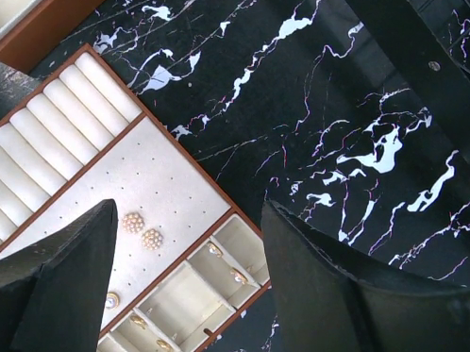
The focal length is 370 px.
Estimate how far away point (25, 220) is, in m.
0.250
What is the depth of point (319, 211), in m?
0.294
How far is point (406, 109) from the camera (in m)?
0.297
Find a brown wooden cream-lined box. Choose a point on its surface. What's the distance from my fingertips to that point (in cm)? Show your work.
Where the fingertips would meet: at (188, 208), depth: about 14.9 cm
Brown wooden cream-lined box: at (80, 143), depth: about 25.2 cm
Forward = object depth - fingertip depth = 25.2 - 14.9 = 10.3 cm
Right of the fingertips: about -7.4 cm
Down from the fingertips: about -3.0 cm
Total distance = sqrt(forward^2 + right^2 + down^2) = sqrt(10.3^2 + (-7.4)^2 + (-3.0)^2) = 13.0 cm
